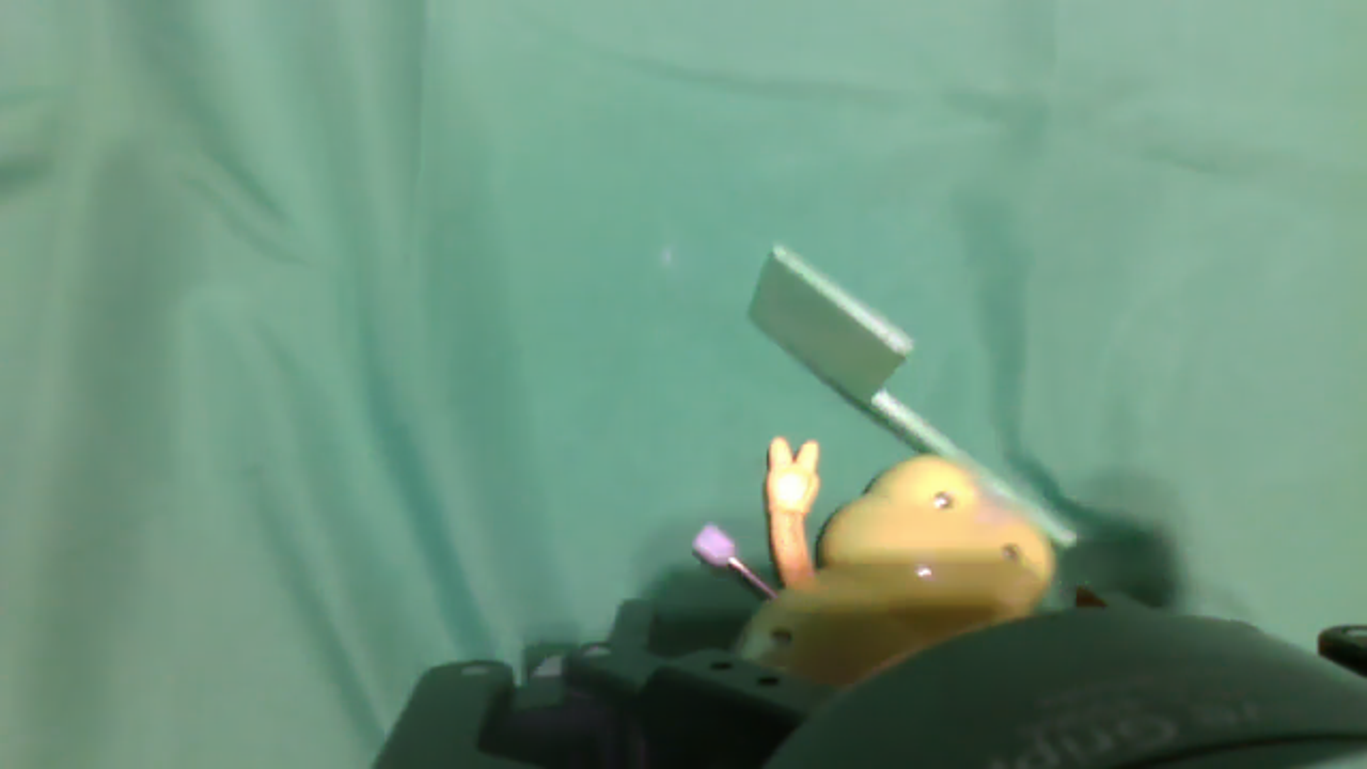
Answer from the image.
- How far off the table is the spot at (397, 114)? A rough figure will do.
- 0 centimeters.
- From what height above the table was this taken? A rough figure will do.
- 26 centimeters.
